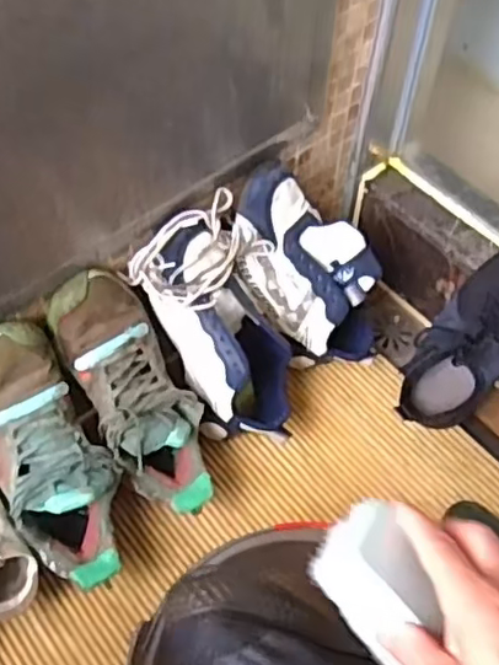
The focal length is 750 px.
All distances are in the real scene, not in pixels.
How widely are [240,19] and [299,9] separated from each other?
0.074 m

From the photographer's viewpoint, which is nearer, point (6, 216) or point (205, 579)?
point (205, 579)

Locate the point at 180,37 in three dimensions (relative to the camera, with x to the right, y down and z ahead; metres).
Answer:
(-0.058, -0.246, 0.616)

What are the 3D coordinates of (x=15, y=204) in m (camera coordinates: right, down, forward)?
(-0.195, -0.106, 0.614)

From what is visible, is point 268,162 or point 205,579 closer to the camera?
point 205,579

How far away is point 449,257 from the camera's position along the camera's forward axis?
3.059ft

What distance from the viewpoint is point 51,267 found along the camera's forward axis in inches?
27.84

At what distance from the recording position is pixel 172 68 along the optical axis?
2.082 ft

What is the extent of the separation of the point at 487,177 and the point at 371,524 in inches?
35.90

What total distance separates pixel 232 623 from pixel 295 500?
1.293ft

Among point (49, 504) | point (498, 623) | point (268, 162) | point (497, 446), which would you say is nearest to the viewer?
point (498, 623)

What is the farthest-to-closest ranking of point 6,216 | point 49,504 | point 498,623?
1. point 49,504
2. point 6,216
3. point 498,623

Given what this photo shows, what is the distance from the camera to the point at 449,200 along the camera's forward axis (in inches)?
37.70

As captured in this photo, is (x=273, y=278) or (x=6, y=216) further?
(x=273, y=278)

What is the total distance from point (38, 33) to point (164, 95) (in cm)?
15.0

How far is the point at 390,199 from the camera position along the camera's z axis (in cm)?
97.2

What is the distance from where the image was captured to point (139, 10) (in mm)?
566

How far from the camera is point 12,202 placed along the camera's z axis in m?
0.611

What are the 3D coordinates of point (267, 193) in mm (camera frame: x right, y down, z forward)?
(19, -152, 815)

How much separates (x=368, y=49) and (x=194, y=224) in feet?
0.931

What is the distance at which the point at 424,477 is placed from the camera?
2.955 ft

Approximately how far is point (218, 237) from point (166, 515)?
321 millimetres

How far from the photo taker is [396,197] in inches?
38.11
